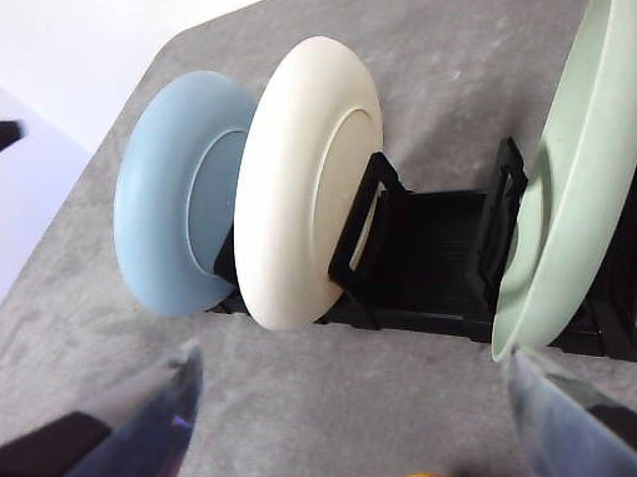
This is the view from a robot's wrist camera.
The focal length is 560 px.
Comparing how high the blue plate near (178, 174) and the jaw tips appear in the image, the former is higher.
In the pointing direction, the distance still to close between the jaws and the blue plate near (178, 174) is 27 centimeters.
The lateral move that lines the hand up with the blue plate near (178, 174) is 12 centimeters left.
